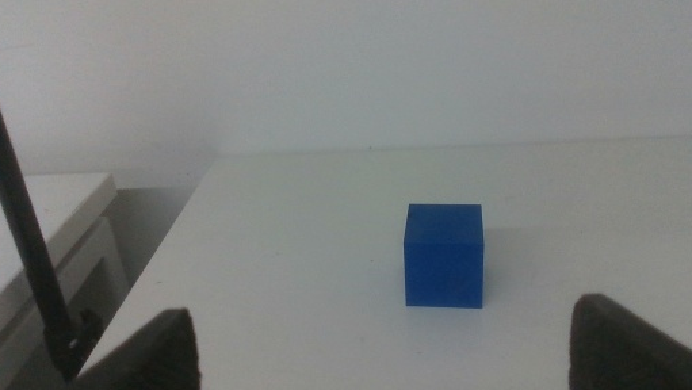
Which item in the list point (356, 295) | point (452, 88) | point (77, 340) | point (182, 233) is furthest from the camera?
point (452, 88)

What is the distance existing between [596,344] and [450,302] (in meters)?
0.307

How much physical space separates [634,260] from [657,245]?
0.093 feet

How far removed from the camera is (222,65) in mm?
626

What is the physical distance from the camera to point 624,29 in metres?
0.574

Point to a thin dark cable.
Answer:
(4, 178)

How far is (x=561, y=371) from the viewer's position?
348 millimetres

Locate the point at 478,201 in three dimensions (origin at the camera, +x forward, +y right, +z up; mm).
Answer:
(538, 117, -5)

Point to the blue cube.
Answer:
[444, 256]

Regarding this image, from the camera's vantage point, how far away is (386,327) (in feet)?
1.304

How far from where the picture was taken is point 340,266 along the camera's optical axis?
18.38 inches

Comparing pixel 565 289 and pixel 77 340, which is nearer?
pixel 565 289

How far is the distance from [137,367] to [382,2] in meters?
0.534

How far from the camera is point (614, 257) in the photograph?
0.440 meters

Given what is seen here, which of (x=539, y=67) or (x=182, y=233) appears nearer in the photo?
(x=182, y=233)

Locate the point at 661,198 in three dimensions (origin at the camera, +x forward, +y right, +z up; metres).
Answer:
(0.512, 0.267, -0.003)

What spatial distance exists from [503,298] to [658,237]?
0.143m

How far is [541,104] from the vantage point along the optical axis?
61.7cm

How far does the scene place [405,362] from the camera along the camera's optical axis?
0.368 metres
